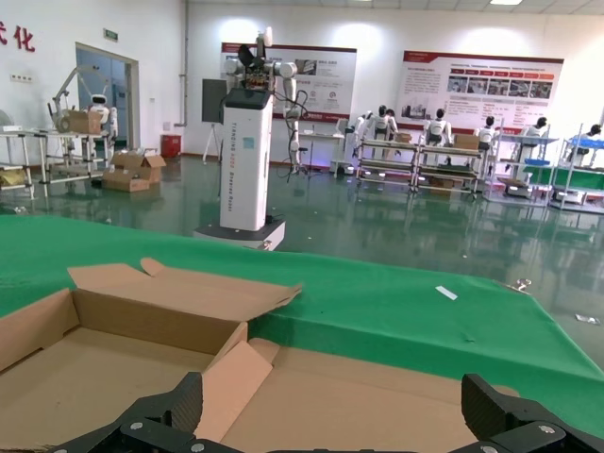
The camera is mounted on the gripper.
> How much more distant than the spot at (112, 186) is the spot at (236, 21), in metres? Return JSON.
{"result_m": 1.61}
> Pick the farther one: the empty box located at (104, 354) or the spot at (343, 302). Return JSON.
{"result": "spot at (343, 302)"}
